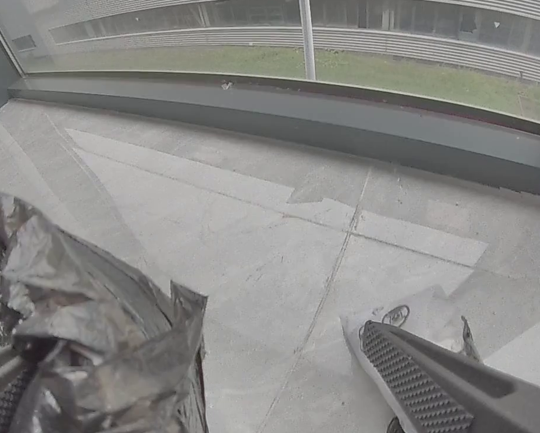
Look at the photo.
[request] Taking depth into account, what's the distance between the spot at pixel (39, 83) and the spot at pixel (91, 188)? Use millimetres.
[reply] 559
[request] Of the two, the spot at pixel (476, 195) and the spot at pixel (39, 83), which is closest to the camera?
[reply] spot at pixel (476, 195)
[request] What depth does the camera see the spot at pixel (91, 188) at? Use millimetres.
[reply] 431
[request] Can you tell how far the spot at pixel (72, 76) is from the camera? Use millimetres.
[reply] 646
[request] At what distance from the camera does the spot at pixel (239, 127) appear? Use millimetres.
[reply] 457
[request] Give me the depth of the spot at pixel (457, 96). Use millimetres.
[reply] 373
[request] What's the z-distance of the spot at pixel (217, 311) from the camera? Use millimetres.
[reply] 305
[request] Distance from the spot at pixel (72, 76) to the spot at pixel (457, 96)? Use millimetres.
[reply] 848
